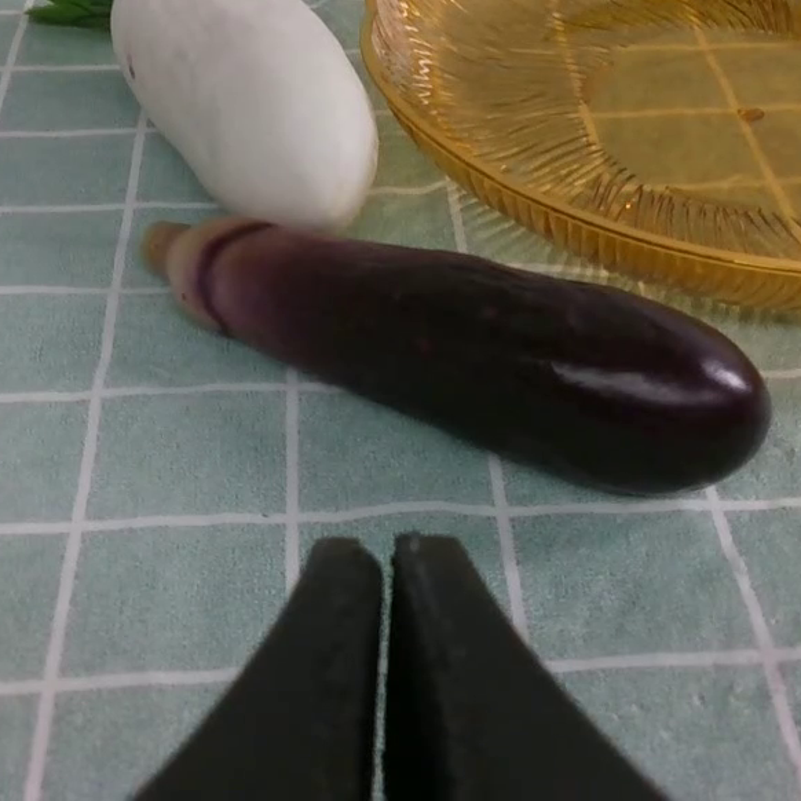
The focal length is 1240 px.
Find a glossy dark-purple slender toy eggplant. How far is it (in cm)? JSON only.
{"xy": [571, 376], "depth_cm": 25.1}
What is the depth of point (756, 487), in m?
0.277
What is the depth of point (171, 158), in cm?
36.8
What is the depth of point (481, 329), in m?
0.259
